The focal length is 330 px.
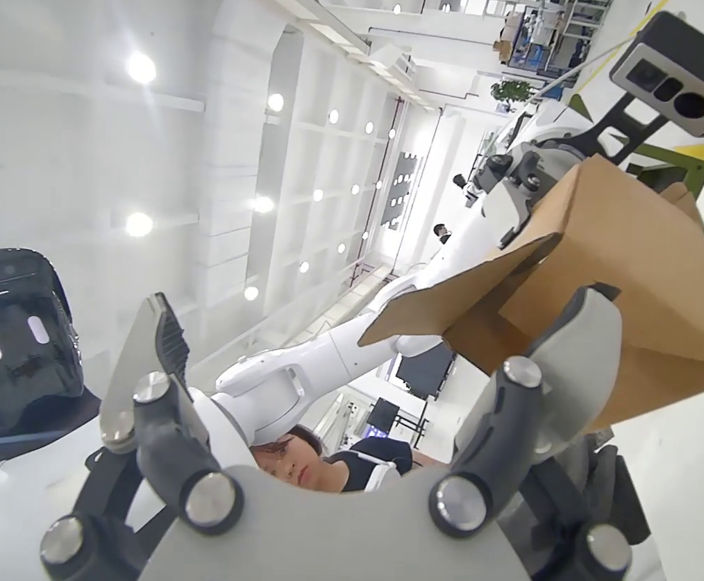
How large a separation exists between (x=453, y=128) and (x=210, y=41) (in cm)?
372.7

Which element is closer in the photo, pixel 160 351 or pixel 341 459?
pixel 160 351

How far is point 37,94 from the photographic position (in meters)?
2.450

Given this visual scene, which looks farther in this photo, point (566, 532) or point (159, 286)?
point (159, 286)

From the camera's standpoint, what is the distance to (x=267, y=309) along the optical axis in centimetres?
535.9

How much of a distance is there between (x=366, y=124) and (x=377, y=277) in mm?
2824

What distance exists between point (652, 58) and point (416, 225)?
19.866ft

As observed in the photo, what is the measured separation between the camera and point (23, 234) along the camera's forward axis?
2.765 m

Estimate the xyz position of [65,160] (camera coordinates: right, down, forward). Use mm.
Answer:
(-2614, -1181, 2812)

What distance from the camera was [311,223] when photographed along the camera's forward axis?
17.799ft

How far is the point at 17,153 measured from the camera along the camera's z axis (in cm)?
250.2

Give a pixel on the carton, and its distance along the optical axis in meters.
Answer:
(640, 281), 0.106 meters

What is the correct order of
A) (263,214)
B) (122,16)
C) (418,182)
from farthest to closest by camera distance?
(418,182)
(263,214)
(122,16)

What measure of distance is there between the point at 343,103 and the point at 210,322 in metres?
3.863

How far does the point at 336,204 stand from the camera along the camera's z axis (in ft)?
18.911

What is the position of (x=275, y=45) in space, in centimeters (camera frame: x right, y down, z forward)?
(-96.5, -307.3, 384.1)

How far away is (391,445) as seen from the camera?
867mm

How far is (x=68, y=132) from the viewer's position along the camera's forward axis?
274.3cm
